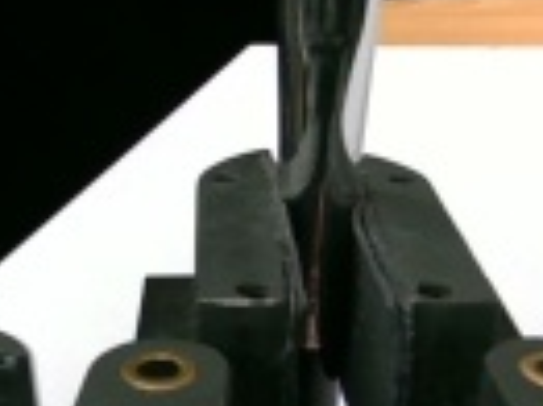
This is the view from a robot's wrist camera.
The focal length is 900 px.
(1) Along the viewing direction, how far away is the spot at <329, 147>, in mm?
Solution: 91 mm
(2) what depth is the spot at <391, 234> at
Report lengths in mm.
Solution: 88 mm
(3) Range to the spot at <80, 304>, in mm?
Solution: 457 mm
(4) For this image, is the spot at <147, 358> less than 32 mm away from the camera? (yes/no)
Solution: no
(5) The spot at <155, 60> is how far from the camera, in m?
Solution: 1.509 m
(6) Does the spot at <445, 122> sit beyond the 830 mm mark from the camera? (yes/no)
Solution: no
